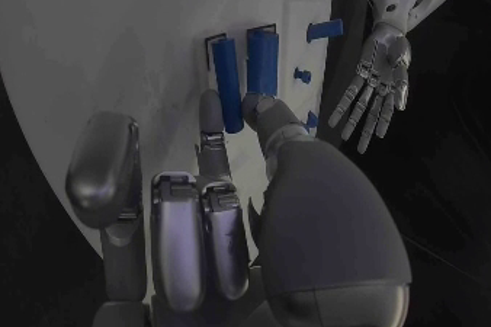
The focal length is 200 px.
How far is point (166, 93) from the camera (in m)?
0.126
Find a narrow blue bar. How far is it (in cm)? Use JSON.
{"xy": [260, 60], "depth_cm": 15.2}
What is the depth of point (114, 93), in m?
0.097
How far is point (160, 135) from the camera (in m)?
0.132
